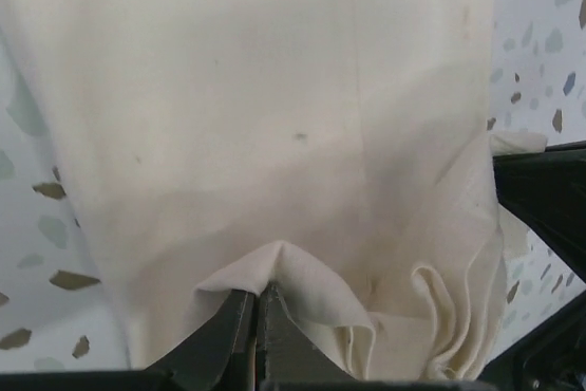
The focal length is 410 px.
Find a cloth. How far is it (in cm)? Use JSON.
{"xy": [259, 124], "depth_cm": 17.6}
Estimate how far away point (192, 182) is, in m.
0.17
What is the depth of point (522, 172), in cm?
16.6
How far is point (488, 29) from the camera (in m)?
0.23
